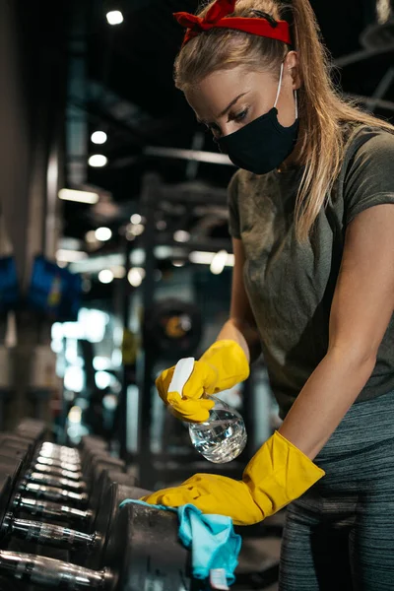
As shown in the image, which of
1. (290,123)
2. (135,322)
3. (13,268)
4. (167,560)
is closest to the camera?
(167,560)

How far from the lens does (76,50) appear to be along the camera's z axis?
5965 mm

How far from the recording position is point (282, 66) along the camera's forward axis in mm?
1202

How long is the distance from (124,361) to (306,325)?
17.2 feet

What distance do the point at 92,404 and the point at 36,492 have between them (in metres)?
6.84

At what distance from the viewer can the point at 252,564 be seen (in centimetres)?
412

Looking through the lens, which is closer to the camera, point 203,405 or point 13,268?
point 203,405

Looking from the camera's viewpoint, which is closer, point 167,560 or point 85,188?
point 167,560

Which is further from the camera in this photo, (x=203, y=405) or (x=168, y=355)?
(x=168, y=355)

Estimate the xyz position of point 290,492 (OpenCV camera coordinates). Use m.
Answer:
(0.14, 0.29, 0.95)

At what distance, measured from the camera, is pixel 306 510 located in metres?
1.21

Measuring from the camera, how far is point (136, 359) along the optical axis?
6.38 metres

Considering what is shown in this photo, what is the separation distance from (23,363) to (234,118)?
198 inches

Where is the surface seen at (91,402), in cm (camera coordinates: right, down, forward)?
(-134, 136, 812)

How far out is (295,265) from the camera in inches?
46.2

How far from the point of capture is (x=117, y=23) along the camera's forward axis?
11.6ft

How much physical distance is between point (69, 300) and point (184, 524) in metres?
5.73

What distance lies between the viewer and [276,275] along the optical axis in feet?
3.99

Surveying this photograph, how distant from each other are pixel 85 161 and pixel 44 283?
229 cm

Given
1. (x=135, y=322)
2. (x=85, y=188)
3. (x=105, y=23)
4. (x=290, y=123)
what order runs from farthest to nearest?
(x=135, y=322) > (x=85, y=188) > (x=105, y=23) > (x=290, y=123)

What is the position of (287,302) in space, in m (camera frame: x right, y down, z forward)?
(0.17, 0.01, 1.20)

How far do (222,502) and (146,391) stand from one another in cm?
488

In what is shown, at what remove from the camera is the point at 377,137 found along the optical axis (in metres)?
1.11
